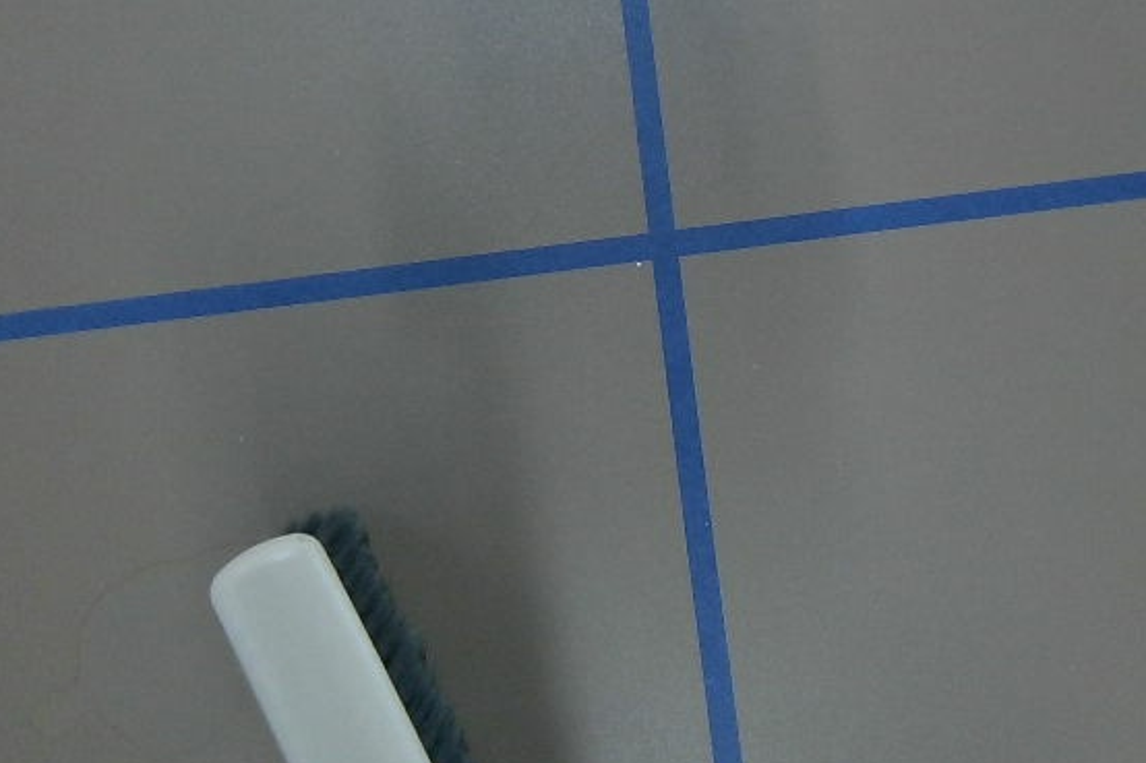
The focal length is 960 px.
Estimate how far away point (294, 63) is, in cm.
35.3
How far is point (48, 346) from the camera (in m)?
0.348
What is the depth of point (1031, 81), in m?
0.350
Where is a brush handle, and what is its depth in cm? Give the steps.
Position in the image: (346, 737)
Edge pixels: (271, 725), (385, 671)
Size in pixels = sqrt((385 - 271)**2 + (725 - 671)**2) = 126 px
Actual size ~ 3.8 cm
Depth = focal length * actual size / size in pixels = 960 * 3.8 / 126 = 29.0 cm
